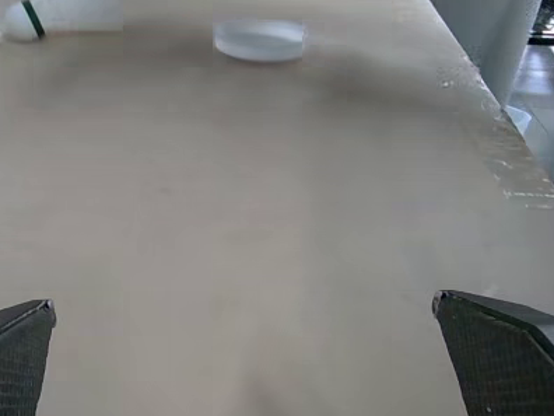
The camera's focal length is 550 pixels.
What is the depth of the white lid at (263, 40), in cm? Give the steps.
Actual span ≈ 6.6 cm
Edges: (214, 38), (303, 43)
Apparent span = √((303 - 214)² + (43 - 38)²) = 89 px
Depth = focal length × actual span / apparent span = 550 × 6.6 / 89 = 40.8 cm
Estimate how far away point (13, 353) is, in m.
0.082
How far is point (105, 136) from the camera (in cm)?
28.9
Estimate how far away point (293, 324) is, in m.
0.179
